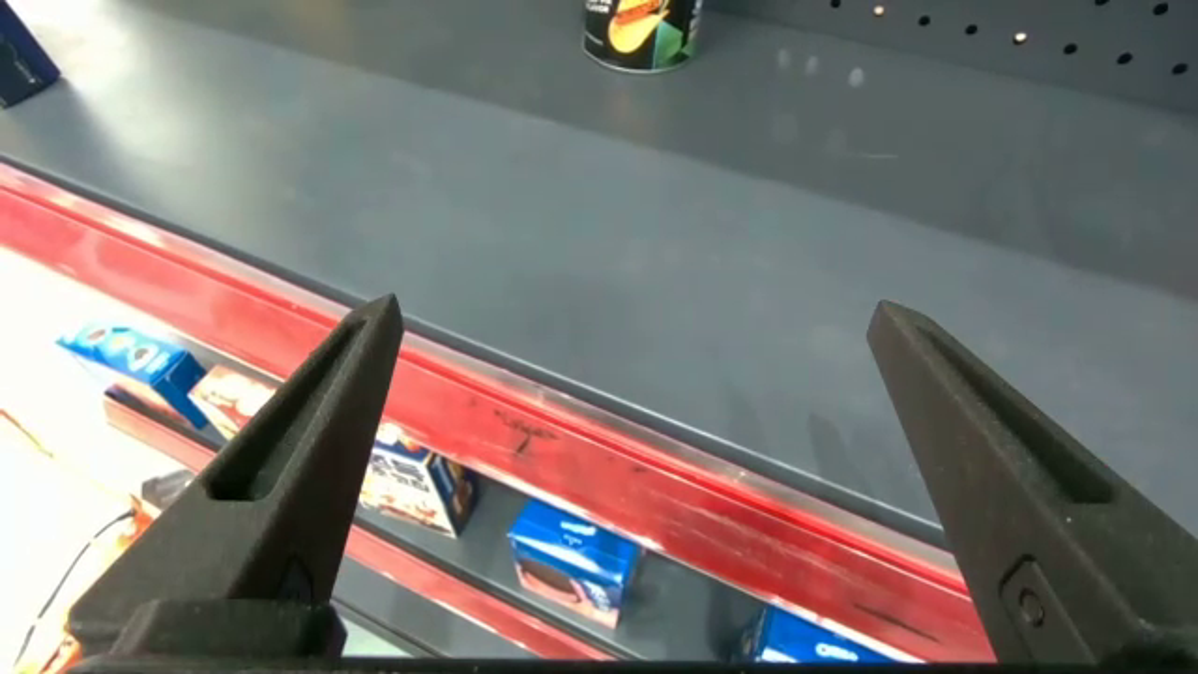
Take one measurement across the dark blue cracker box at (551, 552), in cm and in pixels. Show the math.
True size ≈ 8.9 cm
Edge pixels: (510, 533), (626, 587)
Size in the image = √((626 − 510)² + (587 − 533)²) = 128 px
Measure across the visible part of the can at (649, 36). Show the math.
True size ≈ 6.1 cm
Edge pixels: (584, 36), (695, 36)
Size in the image = 695 − 584 = 111 px
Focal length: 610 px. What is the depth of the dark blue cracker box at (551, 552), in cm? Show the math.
Depth = focal length × true size / size in the image = 610 × 8.9 / 128 = 42.4 cm
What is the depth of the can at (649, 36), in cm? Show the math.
Depth = focal length × true size / size in the image = 610 × 6.1 / 111 = 33.5 cm
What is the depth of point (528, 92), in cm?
31.9
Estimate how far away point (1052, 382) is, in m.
0.225
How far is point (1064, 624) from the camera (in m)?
0.071
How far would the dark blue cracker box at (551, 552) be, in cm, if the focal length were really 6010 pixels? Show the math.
Depth = focal length × true size / size in the image = 6010 × 8.9 / 128 = 417.9 cm
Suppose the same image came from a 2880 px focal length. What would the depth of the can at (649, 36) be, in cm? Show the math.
Depth = focal length × true size / size in the image = 2880 × 6.1 / 111 = 158.3 cm
